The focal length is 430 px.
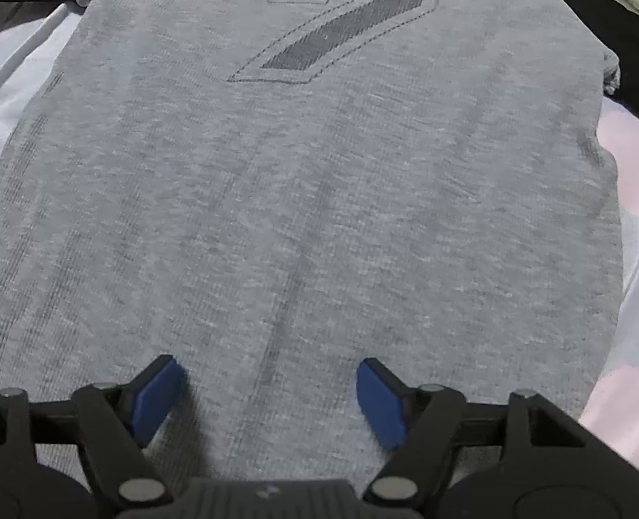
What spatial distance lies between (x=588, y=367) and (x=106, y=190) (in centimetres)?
23.1

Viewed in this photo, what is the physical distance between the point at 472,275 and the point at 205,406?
0.386 ft

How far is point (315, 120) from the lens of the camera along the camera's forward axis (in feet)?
0.649

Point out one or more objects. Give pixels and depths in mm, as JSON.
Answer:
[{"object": "grey raglan shirt", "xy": [277, 199], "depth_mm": 184}]

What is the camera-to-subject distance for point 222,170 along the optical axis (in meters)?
0.191

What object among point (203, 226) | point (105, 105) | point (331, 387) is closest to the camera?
point (331, 387)

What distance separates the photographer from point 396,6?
231 mm

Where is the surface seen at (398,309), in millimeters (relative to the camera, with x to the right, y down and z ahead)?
(31, 19, 165)

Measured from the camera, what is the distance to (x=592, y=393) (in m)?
0.150

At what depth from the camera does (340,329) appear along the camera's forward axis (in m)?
0.164

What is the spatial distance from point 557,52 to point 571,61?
11mm

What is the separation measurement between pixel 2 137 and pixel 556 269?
31.7 centimetres

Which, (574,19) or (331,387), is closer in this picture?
(331,387)

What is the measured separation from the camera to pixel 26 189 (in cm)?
19.4

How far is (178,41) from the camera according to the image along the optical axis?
0.742 feet

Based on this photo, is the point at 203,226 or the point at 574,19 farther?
the point at 574,19

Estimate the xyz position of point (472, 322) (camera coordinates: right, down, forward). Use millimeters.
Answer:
(61, 24, 160)

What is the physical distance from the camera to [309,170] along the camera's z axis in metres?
0.188
